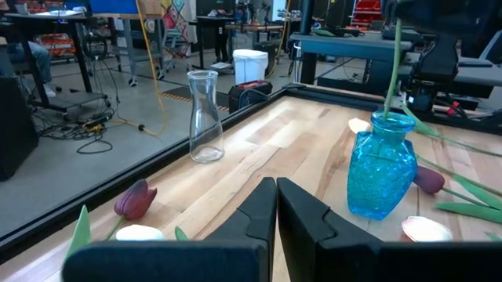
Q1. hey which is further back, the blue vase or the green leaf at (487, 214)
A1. The green leaf.

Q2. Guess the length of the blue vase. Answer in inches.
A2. ~5.2 inches.

